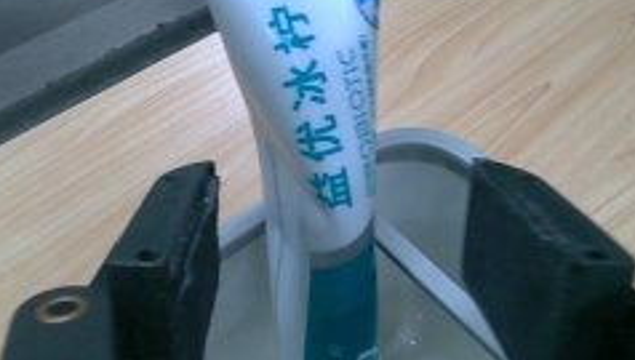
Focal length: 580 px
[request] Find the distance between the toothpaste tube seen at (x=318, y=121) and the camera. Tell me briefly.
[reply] Close to 3.3 inches.
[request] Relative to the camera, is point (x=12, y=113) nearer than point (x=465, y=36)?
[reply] Nope.
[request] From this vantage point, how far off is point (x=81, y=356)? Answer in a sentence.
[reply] Point (x=81, y=356) sits about 2.4 inches away.
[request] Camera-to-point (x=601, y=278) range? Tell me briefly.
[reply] Around 2.9 inches.
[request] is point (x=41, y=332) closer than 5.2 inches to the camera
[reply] Yep.
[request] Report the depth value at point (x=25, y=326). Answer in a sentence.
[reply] That's 2.5 inches.
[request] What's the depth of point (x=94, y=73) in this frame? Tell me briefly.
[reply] 52.0 inches, roughly.
